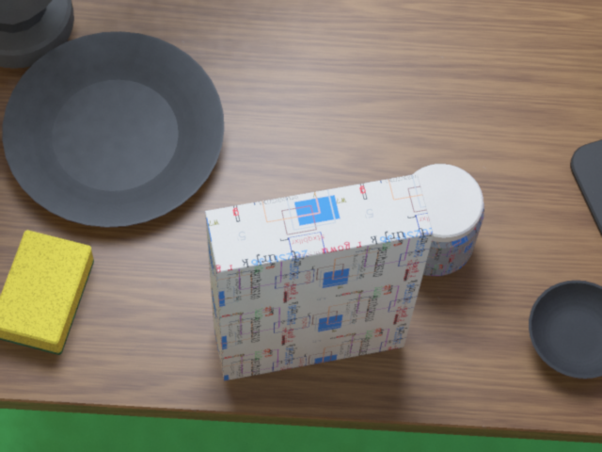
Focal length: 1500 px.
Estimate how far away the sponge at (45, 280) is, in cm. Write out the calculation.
True size ≈ 11.4 cm
Opposite edges: (24, 344), (60, 239)
Size in the image = √((60 - 24)² + (344 - 239)²) = 111 px
Distance from the camera = focal length · true size / size in the image = 1500 · 11.4 / 111 = 154.1 cm
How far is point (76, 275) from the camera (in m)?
1.52
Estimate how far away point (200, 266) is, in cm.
157.0
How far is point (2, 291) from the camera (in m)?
1.52
